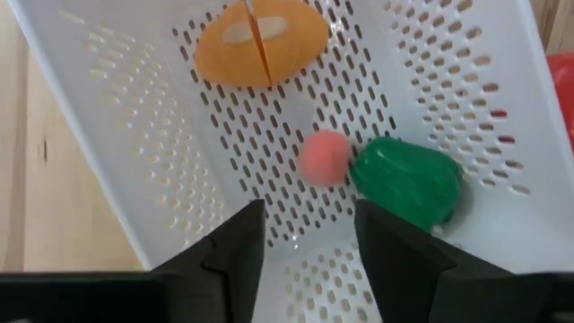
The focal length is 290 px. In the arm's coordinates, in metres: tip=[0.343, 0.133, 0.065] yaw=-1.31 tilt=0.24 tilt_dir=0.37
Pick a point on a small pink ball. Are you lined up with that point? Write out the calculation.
Small pink ball: at (325, 157)
Going straight down, the gripper lands at: (309, 186)
Gap right in the image ≈ 0.008 m
Gap up in the image ≈ 0.018 m
Image right, in the arm's axes = (cos(yaw), sin(yaw)) = (cos(-1.31), sin(-1.31)) = (0.258, -0.966)
Image up, in the arm's axes = (-sin(yaw), cos(yaw)) = (0.966, 0.258)
Move = gap right × image right + gap up × image up = 0.008 × (0.258, -0.966) + 0.018 × (0.966, 0.258) = (0.019, -0.003) m
Goal = tip + move = (0.343, 0.133) + (0.019, -0.003) = (0.362, 0.130) m
Length of the move = √(0.019² + (-0.003)²) = 0.019 m
Lined up (within 0.02 m)? 0.019 < 0.02, so yes
